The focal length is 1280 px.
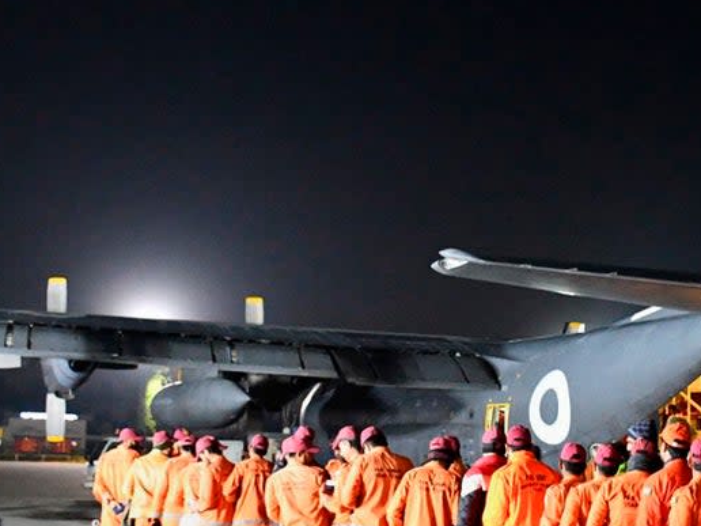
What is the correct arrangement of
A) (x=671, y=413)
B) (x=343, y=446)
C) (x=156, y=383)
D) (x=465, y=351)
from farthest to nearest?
(x=156, y=383), (x=465, y=351), (x=671, y=413), (x=343, y=446)

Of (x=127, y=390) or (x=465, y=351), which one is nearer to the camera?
(x=465, y=351)

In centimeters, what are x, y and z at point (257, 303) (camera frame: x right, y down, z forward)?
(-189, 86, 2682)

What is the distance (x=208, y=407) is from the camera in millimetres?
22285

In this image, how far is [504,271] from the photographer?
35.2 feet

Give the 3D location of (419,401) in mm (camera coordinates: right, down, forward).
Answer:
(1108, 2250, 20645)

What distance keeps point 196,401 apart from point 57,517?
730cm

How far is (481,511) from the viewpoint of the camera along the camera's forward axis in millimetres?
9790

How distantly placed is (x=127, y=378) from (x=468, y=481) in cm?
1722

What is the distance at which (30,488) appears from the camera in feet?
135

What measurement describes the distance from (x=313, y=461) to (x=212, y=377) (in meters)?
10.7

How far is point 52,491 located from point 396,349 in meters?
22.3

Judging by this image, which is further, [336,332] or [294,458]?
[336,332]

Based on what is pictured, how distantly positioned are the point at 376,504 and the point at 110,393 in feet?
54.4

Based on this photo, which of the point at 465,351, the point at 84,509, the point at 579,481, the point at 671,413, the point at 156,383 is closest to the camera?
the point at 579,481

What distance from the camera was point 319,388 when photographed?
21698mm

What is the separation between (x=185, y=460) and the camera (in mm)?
13801

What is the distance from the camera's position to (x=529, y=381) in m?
18.6

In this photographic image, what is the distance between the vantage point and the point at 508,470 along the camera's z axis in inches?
387

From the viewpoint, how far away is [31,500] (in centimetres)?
3405

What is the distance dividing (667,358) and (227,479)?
18.0 feet

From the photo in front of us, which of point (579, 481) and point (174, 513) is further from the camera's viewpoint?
point (174, 513)

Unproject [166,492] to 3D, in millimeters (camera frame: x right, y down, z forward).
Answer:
(-1949, 2463, 13895)
